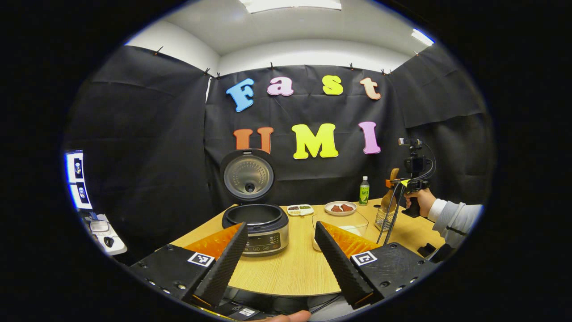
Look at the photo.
The image puts the green bottle @ column 364, row 191 at a depth of 76.3 cm.
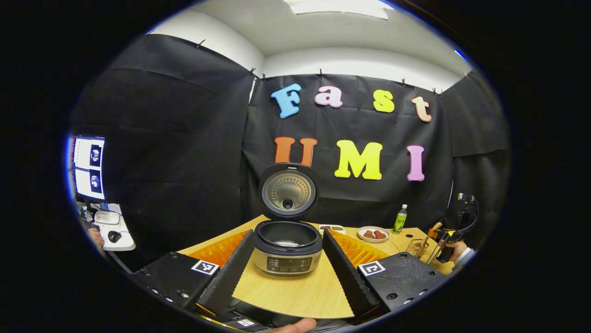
The image puts the surface at column 277, row 260 at a depth of 29.9 cm.
